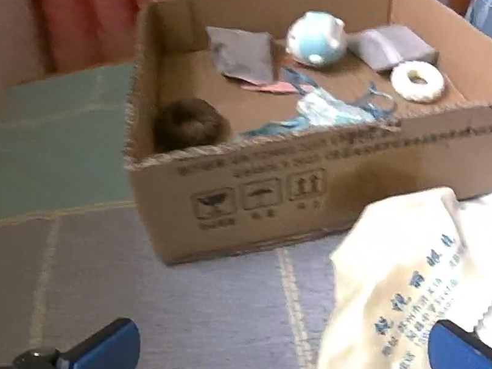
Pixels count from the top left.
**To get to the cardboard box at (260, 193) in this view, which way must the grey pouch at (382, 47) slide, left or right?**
Left

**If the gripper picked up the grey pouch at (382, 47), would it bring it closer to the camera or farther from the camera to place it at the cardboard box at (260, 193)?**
Closer

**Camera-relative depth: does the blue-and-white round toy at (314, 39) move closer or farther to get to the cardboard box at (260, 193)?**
Closer

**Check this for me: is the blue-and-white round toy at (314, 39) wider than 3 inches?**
No

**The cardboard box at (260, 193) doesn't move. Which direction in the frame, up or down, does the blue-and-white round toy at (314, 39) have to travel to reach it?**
Down

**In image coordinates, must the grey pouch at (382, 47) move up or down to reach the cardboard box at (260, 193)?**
Down

